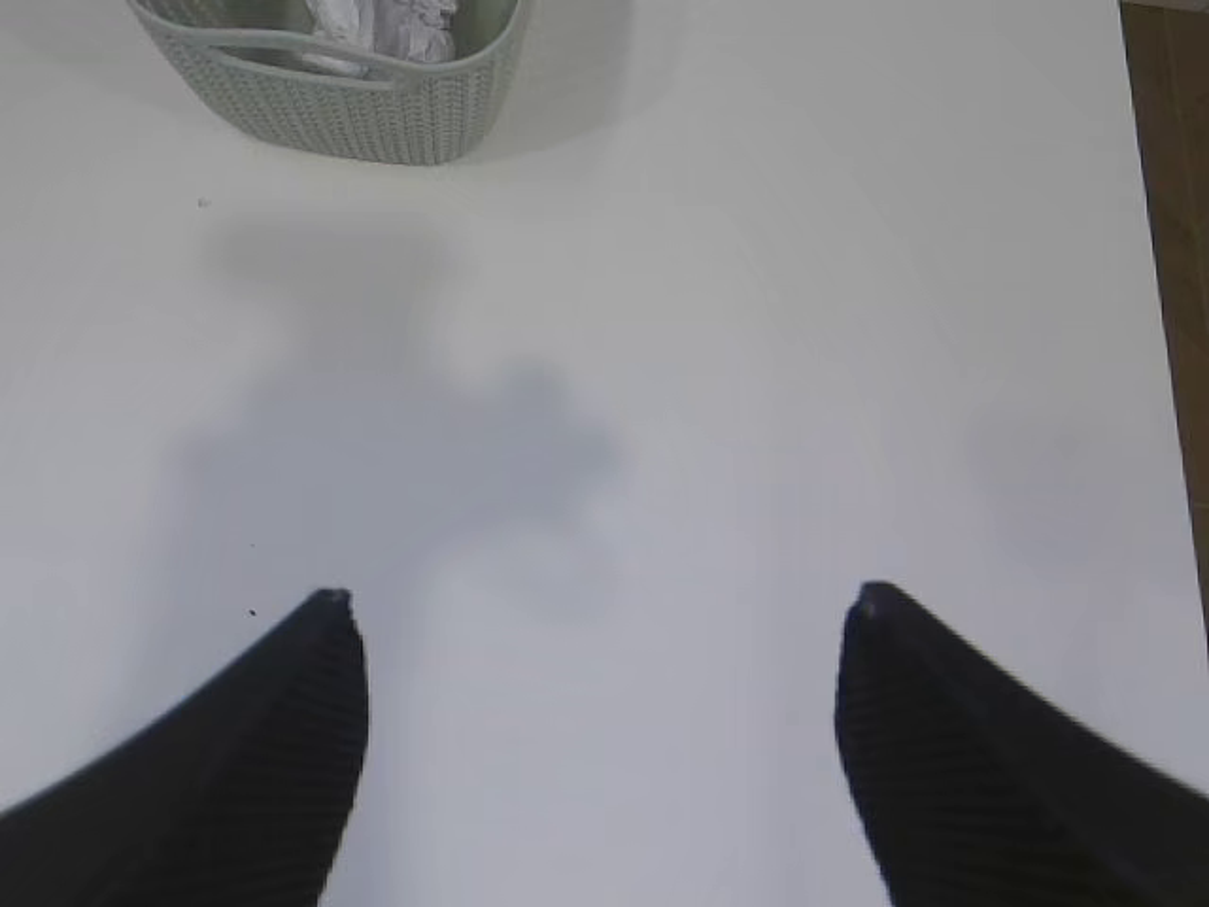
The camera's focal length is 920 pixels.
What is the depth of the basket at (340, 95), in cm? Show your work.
True size: about 12.6 cm
Opposite edges: (187, 82), (509, 82)
Size in pixels = 509 - 187 = 322 px
Depth = focal length * true size / size in pixels = 920 * 12.6 / 322 = 36.0 cm
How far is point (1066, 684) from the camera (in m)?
0.395
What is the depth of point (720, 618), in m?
0.385
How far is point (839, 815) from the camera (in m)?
0.369
